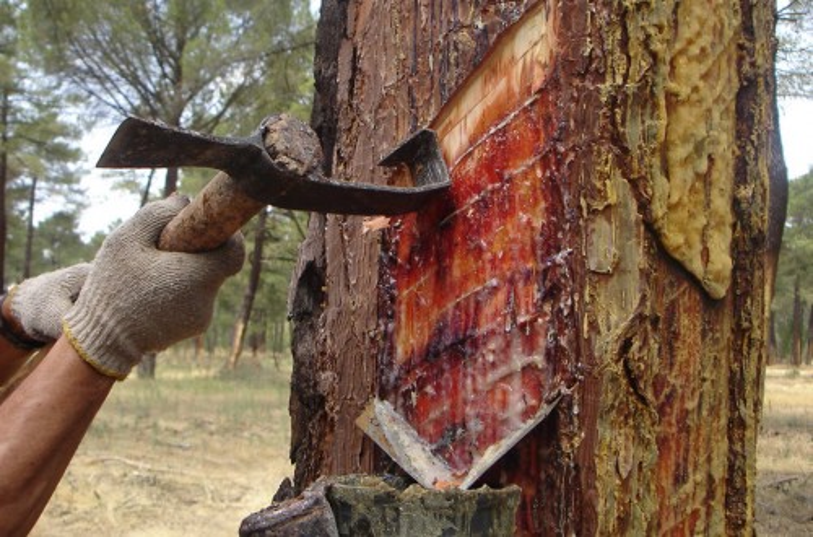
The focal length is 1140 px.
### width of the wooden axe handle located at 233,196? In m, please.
approx. 0.035 metres

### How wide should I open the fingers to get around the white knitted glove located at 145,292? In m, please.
approx. 0.094 metres

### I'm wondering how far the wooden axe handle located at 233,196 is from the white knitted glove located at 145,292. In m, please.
approx. 0.148 metres

